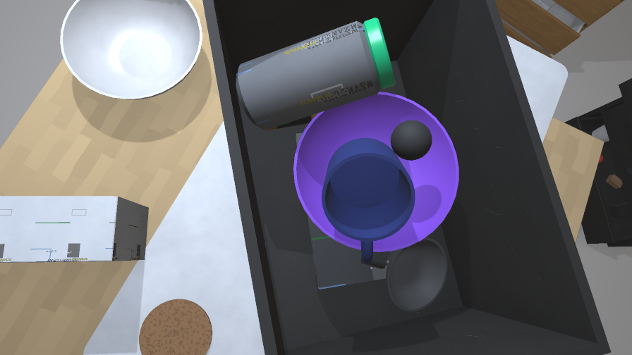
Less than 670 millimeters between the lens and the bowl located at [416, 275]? Yes
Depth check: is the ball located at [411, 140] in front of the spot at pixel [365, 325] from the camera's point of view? Yes
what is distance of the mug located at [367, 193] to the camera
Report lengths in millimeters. ~394 millimeters
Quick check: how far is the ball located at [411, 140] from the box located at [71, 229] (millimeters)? ~351 millimeters
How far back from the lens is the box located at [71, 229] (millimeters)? ~383 millimeters
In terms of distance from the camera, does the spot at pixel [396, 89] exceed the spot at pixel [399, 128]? Yes
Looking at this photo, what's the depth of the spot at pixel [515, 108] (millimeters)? ~333 millimeters
